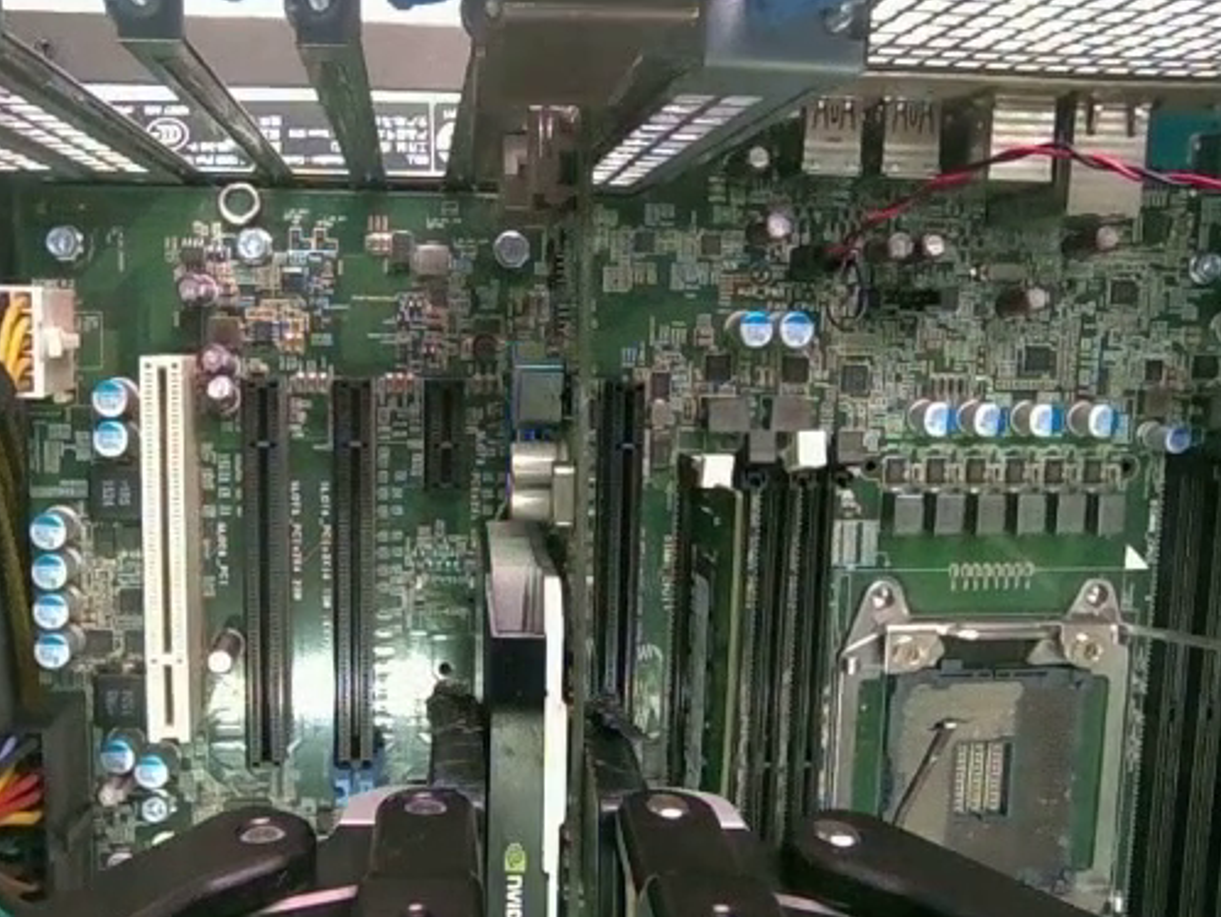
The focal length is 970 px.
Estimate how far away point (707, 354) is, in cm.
22.7
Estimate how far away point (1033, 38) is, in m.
0.17
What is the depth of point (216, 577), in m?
0.22
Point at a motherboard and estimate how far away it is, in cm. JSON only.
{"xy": [837, 462], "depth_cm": 21.4}
